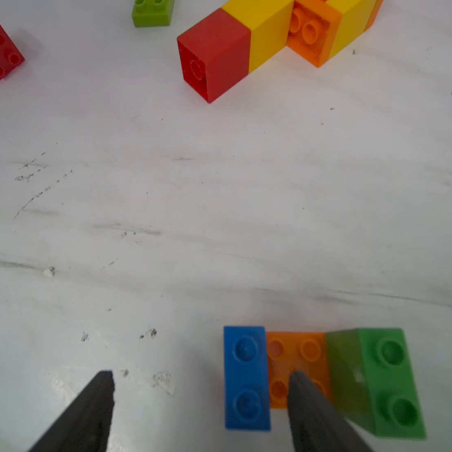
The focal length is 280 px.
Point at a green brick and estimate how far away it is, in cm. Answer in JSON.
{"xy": [373, 388], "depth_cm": 8.9}
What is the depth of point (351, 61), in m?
0.198
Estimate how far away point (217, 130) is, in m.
0.191
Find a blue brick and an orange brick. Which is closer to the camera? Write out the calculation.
Blue brick: at (245, 361), depth ≈ 9.8 cm
Orange brick: at (313, 17), depth ≈ 18.6 cm
Comparison: 9.8 < 18.6
Answer: blue brick
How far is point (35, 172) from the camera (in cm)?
19.6
